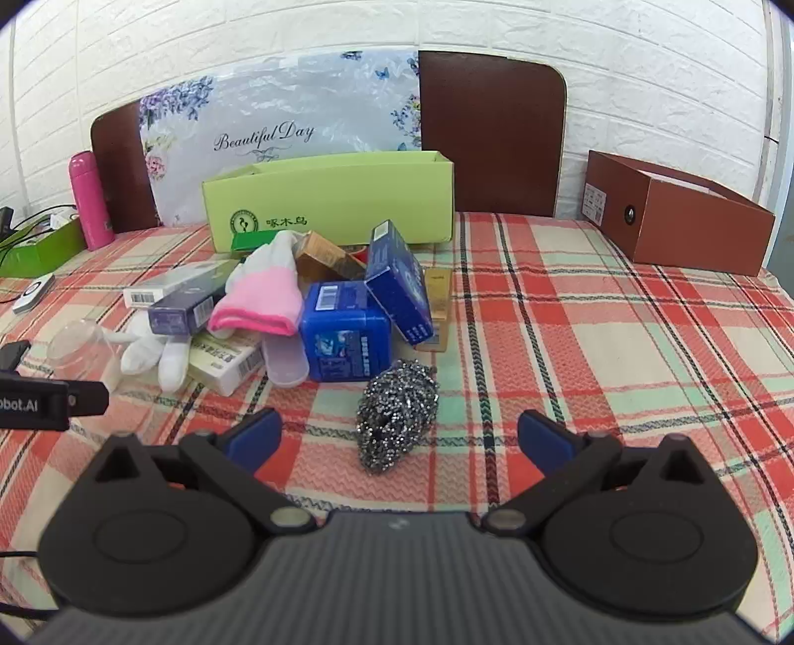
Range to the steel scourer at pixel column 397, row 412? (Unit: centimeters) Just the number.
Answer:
18.8
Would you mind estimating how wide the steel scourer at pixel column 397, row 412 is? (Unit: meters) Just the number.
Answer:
0.059
